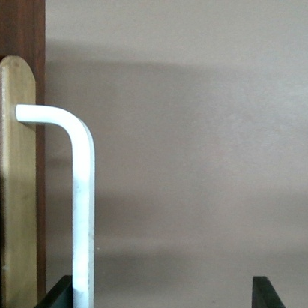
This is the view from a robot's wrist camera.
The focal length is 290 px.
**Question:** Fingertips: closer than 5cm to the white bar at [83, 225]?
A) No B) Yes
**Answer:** A

